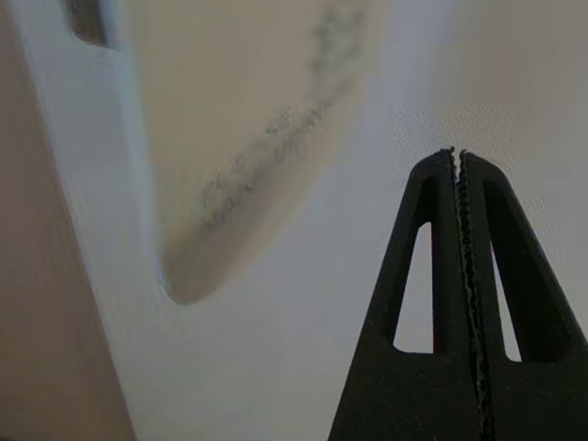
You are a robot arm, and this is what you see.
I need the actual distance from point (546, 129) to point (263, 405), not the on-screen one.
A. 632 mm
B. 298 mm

B.

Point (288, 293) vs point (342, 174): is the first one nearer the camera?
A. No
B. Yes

A.

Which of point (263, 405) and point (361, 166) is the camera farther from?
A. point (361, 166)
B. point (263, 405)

B.

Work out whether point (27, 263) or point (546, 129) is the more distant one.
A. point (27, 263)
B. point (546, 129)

A.

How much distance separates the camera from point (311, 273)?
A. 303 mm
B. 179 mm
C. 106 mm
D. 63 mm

A.

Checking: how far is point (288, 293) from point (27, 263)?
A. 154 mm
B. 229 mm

B.

